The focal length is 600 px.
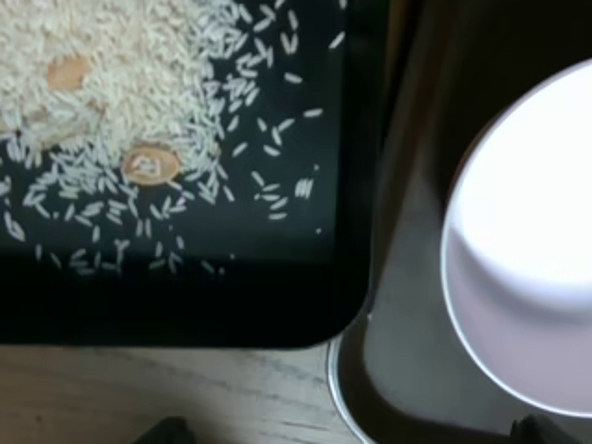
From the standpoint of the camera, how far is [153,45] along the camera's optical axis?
0.684ft

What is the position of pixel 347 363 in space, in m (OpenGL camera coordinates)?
(0.021, -0.056, -0.238)

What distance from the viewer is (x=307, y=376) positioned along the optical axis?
0.25 metres

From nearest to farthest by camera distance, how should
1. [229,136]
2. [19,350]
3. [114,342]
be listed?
[114,342], [229,136], [19,350]

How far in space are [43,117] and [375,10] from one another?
0.12 m

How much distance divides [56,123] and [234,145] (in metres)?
0.06

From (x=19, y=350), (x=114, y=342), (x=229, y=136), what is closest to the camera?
(x=114, y=342)

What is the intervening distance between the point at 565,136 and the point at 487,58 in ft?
0.14

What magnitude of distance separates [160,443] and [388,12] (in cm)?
16.1

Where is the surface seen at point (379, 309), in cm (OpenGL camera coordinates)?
(3.4, -3.5, -23.7)

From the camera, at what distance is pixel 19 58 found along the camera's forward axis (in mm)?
210

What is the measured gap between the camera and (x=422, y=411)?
0.816 ft

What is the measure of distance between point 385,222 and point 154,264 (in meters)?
0.09

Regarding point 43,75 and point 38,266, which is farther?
point 38,266

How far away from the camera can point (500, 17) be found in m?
0.21

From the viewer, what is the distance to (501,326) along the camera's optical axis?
0.700 feet

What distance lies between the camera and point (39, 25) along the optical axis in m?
0.21

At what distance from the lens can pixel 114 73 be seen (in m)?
0.21

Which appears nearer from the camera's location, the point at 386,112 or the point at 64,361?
the point at 386,112

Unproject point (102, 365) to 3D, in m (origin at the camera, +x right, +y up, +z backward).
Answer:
(-0.077, -0.058, -0.248)

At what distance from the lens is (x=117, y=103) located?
0.706ft

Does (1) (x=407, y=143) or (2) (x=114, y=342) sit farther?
(1) (x=407, y=143)

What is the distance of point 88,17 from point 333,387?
6.18 inches
